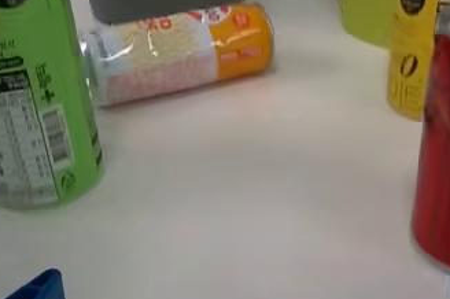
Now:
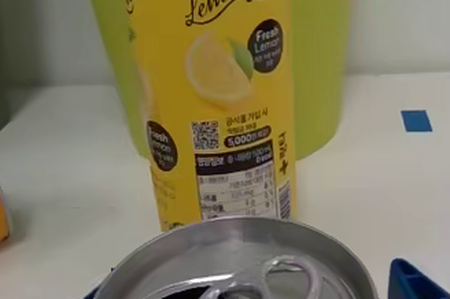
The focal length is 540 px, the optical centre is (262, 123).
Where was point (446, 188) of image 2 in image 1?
out of view
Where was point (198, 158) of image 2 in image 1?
[439, 5]
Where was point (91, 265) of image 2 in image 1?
[327, 92]
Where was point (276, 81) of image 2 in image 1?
out of view
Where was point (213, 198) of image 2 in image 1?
hidden
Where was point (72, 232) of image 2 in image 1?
[309, 73]
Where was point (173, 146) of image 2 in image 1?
out of view
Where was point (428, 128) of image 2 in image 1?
out of view
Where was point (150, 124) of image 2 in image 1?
out of view
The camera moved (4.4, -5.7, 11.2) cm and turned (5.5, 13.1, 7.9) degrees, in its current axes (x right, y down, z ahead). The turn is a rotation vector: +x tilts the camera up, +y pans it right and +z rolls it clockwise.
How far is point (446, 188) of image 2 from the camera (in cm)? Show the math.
In image 1: out of view, so can't triangulate
Estimated depth ≈ 31.7 cm
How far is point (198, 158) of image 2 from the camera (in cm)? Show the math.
In image 1: (439, 5)
Lens distortion: small
Corrected for the turn = (439, 5) rotated by (-5.5, -13.1, -7.9) degrees = (295, 49)
Parallax in y = 49 − 158 = -109 px
Pixels from centre = 49 − 123 = -74 px
Depth = (focal length × move down − pixels from centre × move ahead) ÷ parallax = (540 × (-5.7) − (-74) × 11.2) ÷ (-109) = (-3078 − (-828.8)) ÷ (-109) = -2249.2 ÷ (-109) = 20.6 cm
